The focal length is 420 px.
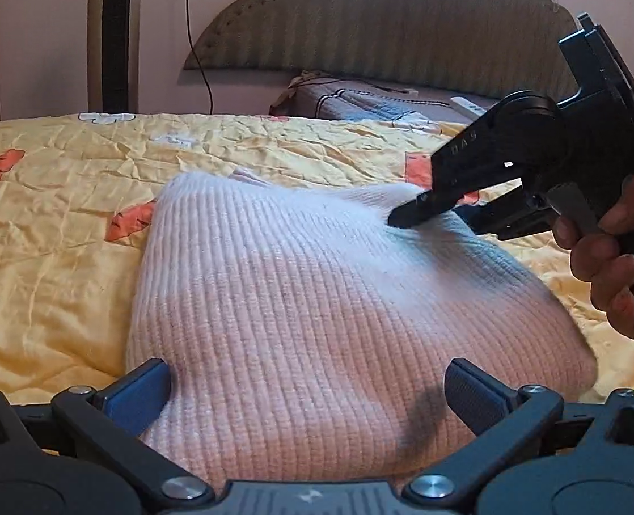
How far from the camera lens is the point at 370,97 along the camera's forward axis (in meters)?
1.085

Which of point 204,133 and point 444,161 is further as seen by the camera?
point 204,133

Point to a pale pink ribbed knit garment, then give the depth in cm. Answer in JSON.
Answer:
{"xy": [314, 309], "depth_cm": 16.6}

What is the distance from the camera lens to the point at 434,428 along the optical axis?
14.6 centimetres

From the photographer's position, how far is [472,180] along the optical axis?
0.231m

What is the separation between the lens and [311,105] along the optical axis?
3.865ft

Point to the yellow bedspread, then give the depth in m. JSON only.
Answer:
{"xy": [2, 253], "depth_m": 0.269}

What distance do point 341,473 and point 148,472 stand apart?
84mm

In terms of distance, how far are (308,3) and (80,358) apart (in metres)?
1.402

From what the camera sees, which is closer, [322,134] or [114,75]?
[322,134]

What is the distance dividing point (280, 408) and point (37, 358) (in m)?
0.157

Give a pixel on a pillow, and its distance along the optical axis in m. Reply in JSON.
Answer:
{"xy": [360, 102], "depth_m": 1.051}

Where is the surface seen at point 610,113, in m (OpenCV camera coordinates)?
(0.143, -0.070, 0.162)

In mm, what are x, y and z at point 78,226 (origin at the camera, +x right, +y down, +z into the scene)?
(-204, -27, 322)

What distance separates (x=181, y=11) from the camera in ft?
3.857

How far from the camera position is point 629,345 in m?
0.267

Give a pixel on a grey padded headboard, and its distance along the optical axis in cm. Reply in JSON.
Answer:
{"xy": [400, 15], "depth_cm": 135.1}

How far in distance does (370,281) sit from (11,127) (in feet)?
2.260

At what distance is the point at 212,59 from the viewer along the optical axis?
1277 mm

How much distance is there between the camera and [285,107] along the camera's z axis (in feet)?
4.381

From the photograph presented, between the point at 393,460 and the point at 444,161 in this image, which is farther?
the point at 444,161
